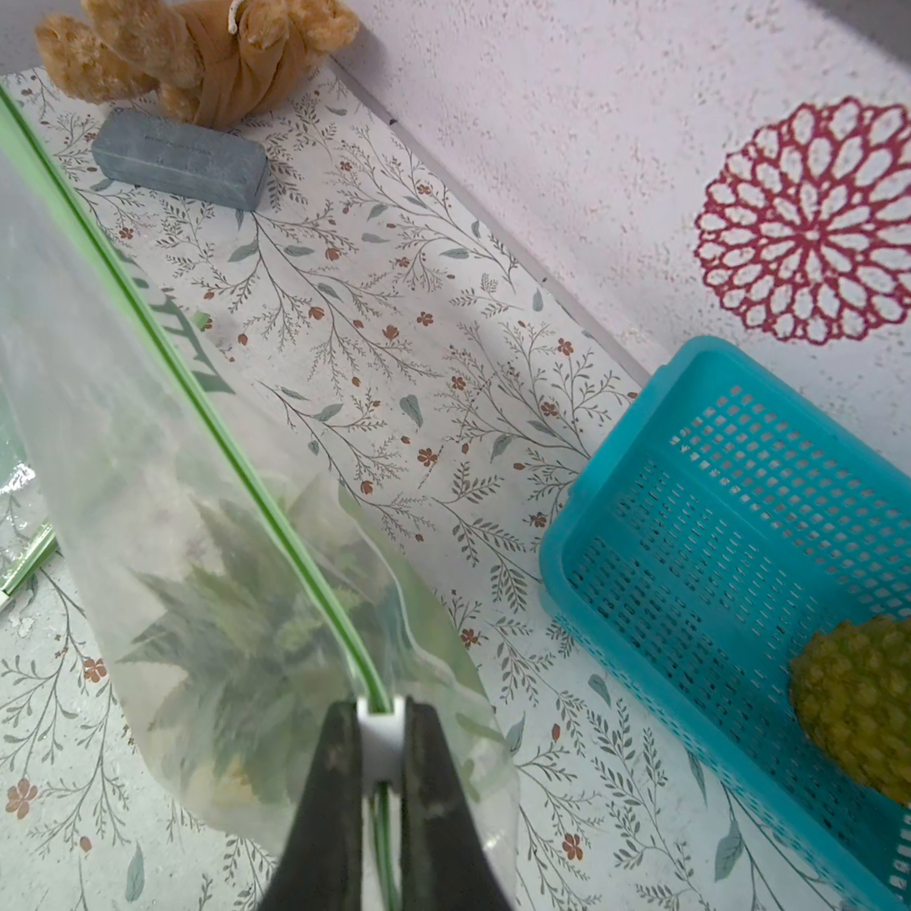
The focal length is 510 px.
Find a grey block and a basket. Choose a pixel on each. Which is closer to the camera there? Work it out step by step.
Grey block: at (184, 159), depth ≈ 51.3 cm
Basket: at (740, 529), depth ≈ 46.5 cm
Comparison: 46.5 < 51.3
Closer to the camera: basket
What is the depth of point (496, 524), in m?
0.437
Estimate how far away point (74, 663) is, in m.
0.348
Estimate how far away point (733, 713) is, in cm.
39.6
